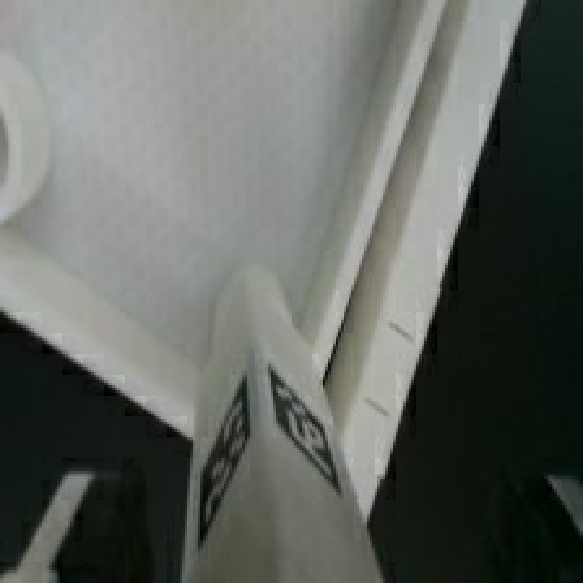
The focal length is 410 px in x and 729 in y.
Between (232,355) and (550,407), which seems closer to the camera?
(232,355)

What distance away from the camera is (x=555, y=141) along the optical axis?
7.55 inches

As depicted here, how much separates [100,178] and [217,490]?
10.0 cm

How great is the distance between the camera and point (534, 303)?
205mm

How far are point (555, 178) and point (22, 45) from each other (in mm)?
228

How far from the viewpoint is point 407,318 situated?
0.527ft

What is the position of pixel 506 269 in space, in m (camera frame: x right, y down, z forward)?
(0.101, -0.005, 0.199)

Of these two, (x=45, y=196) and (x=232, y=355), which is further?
(x=45, y=196)

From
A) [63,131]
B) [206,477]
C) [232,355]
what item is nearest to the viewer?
[206,477]

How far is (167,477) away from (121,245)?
6.3 cm

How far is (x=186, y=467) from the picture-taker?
0.19 m

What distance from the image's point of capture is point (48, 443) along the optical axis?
0.579ft

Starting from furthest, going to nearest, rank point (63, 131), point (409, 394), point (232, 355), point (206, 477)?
point (409, 394), point (63, 131), point (232, 355), point (206, 477)

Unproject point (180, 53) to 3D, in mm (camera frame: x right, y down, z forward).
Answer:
(-44, -50, 157)

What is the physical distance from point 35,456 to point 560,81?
0.25m

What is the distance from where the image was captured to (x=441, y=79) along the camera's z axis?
0.15 metres

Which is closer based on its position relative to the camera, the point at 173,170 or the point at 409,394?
the point at 173,170

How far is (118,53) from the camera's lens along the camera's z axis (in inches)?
6.06

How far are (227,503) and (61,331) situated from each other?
0.292 feet

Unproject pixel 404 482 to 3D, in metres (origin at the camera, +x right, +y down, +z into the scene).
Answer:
(0.056, 0.056, 0.210)

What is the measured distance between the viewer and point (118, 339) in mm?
156

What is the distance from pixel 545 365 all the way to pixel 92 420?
21.9cm

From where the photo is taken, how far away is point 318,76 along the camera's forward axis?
0.17 meters
